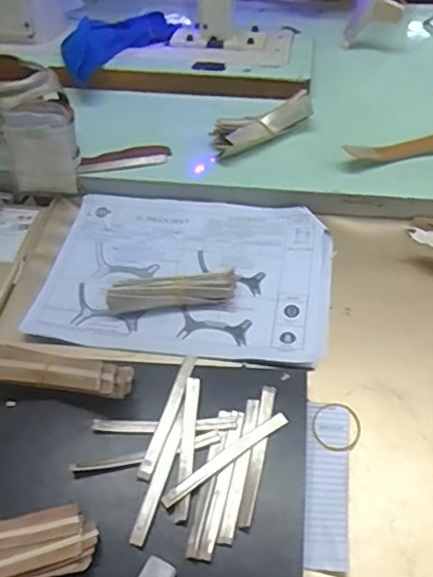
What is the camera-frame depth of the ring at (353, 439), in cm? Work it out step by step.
Edge pixels: (311, 426), (361, 426)
Actual size across the line of sight: about 4.5 cm
Size in pixels = 361 - 311 = 50 px
Focal length: about 550 px
Depth = focal length * actual size / size in pixels = 550 * 4.5 / 50 = 49.5 cm
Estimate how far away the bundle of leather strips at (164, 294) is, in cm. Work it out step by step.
Edge pixels: (106, 298), (235, 285)
Actual size across the line of sight: about 13.7 cm
Size in pixels = sqrt((235 - 106)^2 + (298 - 285)^2) = 130 px
Depth = focal length * actual size / size in pixels = 550 * 13.7 / 130 = 58.0 cm
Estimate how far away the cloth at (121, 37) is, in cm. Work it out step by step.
Edge pixels: (72, 78), (179, 25)
Actual size across the line of sight: about 18.0 cm
Size in pixels = sqrt((179 - 72)^2 + (78 - 25)^2) = 119 px
Depth = focal length * actual size / size in pixels = 550 * 18.0 / 119 = 83.2 cm
